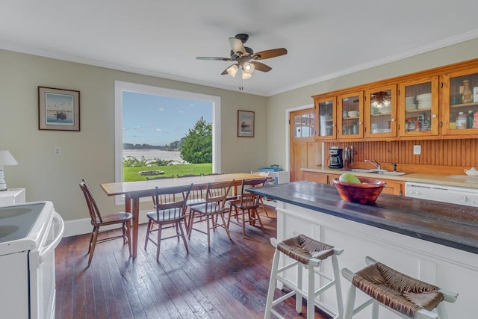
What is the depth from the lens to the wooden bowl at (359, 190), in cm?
151.9
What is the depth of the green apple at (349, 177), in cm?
159.3
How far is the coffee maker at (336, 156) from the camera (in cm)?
390.8
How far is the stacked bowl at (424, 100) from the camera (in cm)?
289.8
